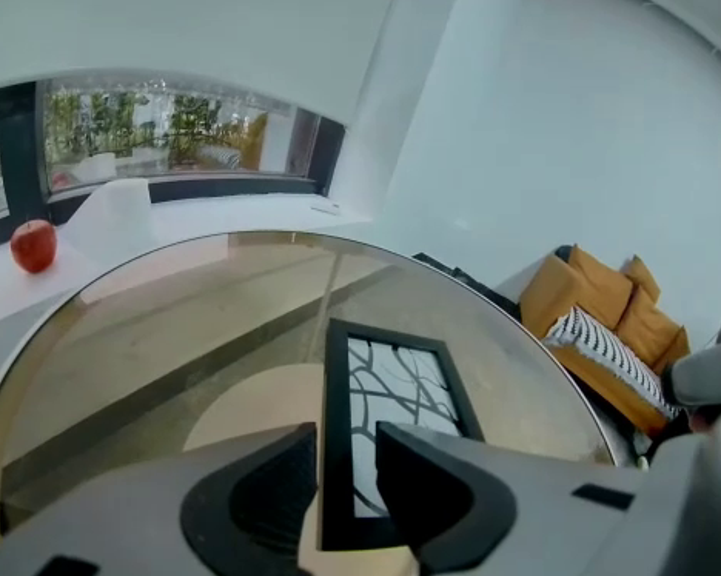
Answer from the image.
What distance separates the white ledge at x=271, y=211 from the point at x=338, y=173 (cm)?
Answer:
38.0 cm
